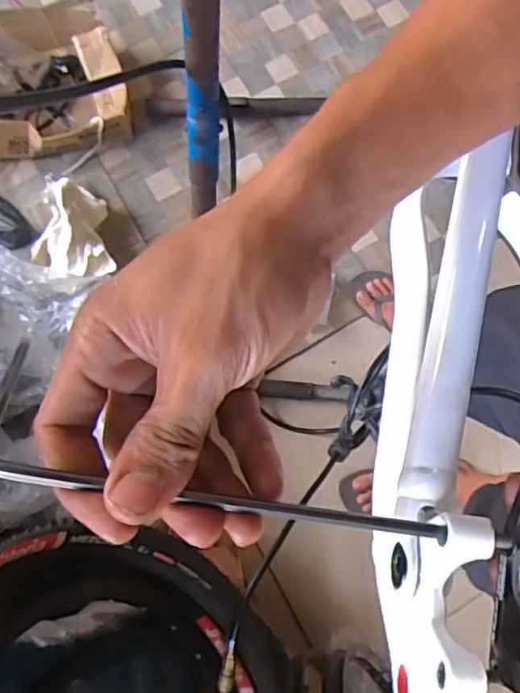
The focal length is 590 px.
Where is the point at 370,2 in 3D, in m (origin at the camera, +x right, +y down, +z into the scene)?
(0.284, -0.884, 1.453)

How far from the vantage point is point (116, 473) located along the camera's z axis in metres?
0.206

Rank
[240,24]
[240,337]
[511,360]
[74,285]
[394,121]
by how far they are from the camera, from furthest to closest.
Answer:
[240,24] > [74,285] > [511,360] > [394,121] > [240,337]

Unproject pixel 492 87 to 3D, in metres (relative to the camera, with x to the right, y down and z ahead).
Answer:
(0.101, -0.112, 0.247)

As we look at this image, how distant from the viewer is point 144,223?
4.428 ft

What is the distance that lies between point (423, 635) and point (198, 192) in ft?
2.364

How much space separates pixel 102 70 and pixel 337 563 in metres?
1.185

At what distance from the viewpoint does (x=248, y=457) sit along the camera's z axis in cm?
23.9

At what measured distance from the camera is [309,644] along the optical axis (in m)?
1.145

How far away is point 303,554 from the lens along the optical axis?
1287 millimetres

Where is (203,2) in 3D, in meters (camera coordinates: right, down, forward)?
(-0.056, -0.343, 0.564)

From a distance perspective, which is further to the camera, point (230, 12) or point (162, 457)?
point (230, 12)

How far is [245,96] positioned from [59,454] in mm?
1320

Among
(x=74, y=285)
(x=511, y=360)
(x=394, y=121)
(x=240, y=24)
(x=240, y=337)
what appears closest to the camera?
(x=240, y=337)

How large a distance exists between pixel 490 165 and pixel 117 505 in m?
0.236

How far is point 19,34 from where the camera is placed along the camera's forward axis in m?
1.315

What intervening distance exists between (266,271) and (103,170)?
1.256m

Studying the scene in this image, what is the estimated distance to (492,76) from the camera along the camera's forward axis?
24.4 cm

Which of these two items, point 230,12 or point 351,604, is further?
point 230,12

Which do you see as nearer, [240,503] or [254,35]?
[240,503]

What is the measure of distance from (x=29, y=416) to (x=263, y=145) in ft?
2.599

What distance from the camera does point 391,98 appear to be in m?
0.231

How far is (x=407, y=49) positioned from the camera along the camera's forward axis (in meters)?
0.239
